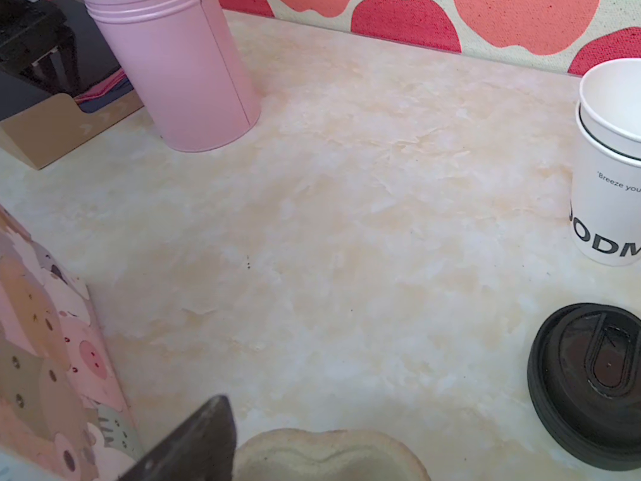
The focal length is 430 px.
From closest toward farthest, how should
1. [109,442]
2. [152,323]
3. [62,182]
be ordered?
[109,442], [152,323], [62,182]

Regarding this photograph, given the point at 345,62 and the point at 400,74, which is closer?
the point at 400,74

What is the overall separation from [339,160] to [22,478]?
306 mm

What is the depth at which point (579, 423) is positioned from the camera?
22.4 cm

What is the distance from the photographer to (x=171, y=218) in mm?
443

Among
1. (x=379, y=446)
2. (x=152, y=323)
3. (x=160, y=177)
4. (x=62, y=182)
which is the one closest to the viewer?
(x=379, y=446)

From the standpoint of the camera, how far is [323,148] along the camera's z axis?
456 millimetres

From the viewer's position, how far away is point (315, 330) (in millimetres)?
332

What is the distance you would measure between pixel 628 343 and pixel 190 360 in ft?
0.963

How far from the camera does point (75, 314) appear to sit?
0.345 m

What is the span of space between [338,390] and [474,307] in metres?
0.107

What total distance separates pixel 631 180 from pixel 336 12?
54.2 cm

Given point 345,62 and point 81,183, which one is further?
point 345,62

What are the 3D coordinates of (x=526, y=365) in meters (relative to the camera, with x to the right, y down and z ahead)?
(0.136, 0.079, 0.270)

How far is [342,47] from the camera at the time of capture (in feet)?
1.913

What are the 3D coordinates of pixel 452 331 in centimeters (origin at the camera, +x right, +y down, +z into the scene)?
(9.5, 6.1, 30.0)

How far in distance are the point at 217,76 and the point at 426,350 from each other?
0.321 m

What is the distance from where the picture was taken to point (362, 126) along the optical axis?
1.521 feet

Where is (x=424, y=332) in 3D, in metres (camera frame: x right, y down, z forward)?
(0.075, 0.061, 0.305)

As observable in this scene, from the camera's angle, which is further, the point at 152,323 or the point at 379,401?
the point at 152,323

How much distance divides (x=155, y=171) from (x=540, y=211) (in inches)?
15.14

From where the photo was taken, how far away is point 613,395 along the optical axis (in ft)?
0.717

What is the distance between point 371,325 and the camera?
1.054 feet
